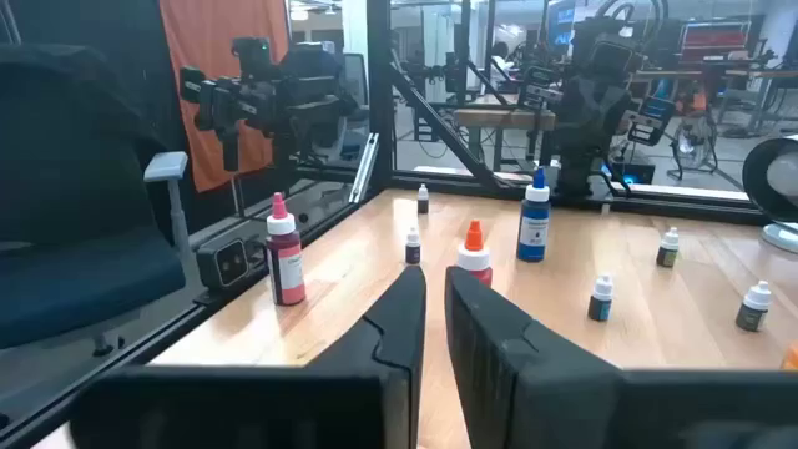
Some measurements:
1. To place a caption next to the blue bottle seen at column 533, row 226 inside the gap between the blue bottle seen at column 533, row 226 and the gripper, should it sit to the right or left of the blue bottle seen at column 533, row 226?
left
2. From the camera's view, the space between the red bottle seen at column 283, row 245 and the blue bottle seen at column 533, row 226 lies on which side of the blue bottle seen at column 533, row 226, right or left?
left
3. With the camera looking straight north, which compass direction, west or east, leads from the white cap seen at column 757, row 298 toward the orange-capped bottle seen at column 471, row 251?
west
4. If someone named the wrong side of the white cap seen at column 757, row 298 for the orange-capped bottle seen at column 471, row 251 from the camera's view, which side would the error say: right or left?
right
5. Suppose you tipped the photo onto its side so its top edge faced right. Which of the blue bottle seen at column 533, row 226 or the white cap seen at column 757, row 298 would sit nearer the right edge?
the blue bottle
